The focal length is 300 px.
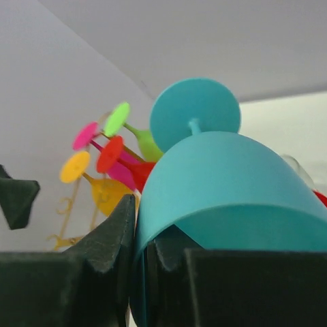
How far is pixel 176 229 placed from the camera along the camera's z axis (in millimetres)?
96

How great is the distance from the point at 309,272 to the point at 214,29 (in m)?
0.72

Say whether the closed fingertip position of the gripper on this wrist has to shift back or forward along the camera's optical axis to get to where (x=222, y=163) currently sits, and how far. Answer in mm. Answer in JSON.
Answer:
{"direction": "back", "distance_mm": 41}

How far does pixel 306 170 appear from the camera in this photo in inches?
24.88

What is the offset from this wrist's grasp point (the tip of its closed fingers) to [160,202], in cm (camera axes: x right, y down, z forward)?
(1.2, -0.5, -4.5)

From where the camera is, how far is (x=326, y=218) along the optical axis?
98mm

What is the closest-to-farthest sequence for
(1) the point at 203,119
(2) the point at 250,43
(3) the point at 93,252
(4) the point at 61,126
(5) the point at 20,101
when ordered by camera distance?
(3) the point at 93,252 < (1) the point at 203,119 < (2) the point at 250,43 < (5) the point at 20,101 < (4) the point at 61,126

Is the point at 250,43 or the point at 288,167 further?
the point at 250,43

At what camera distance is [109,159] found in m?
0.50

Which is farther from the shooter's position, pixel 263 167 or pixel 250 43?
pixel 250 43

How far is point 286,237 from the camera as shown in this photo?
0.13m

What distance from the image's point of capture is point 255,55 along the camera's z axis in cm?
69.8

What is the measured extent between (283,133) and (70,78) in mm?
598

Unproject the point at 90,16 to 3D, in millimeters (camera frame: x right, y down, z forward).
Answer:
(-198, -396, 782)

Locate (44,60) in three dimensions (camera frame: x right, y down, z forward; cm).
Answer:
(-32.9, -28.6, 79.5)

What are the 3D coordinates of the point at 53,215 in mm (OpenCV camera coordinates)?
(-316, 149, 824)

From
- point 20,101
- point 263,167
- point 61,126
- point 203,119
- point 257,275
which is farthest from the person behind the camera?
point 61,126

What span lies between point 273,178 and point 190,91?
146 millimetres

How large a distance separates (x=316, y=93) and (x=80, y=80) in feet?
2.08

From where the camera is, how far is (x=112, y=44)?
85.9cm

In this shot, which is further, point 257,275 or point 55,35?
point 55,35

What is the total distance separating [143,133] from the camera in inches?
23.47

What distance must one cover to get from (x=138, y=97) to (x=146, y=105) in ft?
0.14

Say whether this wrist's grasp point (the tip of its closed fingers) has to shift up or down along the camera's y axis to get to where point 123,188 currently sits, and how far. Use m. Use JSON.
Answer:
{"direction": "down", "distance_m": 0.037}

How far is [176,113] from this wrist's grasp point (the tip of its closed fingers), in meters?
0.11

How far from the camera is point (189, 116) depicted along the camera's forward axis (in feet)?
0.79

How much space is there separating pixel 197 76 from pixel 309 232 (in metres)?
0.78
